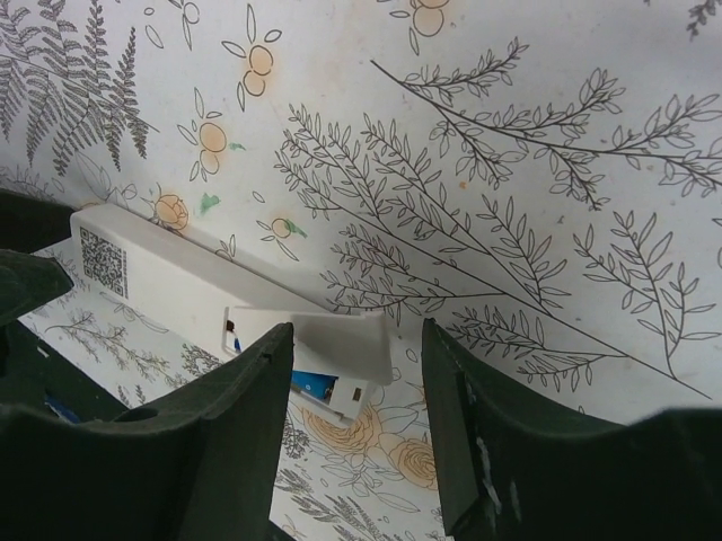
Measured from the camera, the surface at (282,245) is 17.3 cm away.
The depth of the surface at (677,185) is 11.1 cm.
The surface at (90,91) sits 18.7 cm from the camera.
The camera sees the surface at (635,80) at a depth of 10.6 cm.
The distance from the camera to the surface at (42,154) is 21.8 cm.
